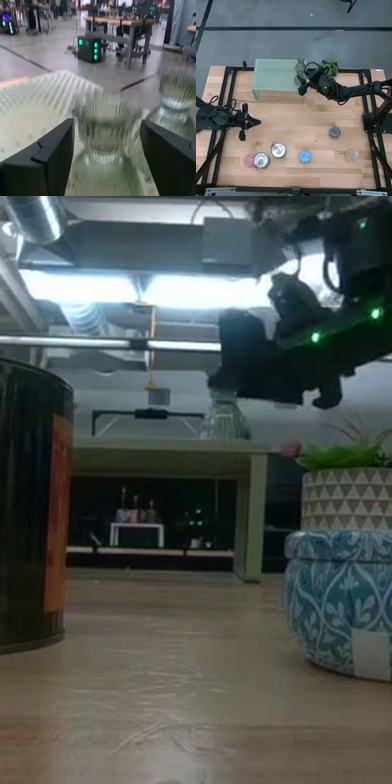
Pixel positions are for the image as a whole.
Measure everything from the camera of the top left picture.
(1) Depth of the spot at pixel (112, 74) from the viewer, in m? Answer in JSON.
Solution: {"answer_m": 3.132}
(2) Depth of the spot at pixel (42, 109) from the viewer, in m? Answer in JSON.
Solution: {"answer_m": 0.249}
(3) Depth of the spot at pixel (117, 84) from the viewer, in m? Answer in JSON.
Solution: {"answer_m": 2.764}
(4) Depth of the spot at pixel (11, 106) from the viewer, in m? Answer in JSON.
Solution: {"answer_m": 0.256}
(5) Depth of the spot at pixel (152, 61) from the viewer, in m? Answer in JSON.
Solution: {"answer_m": 3.856}
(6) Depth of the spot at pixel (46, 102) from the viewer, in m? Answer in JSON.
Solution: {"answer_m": 0.269}
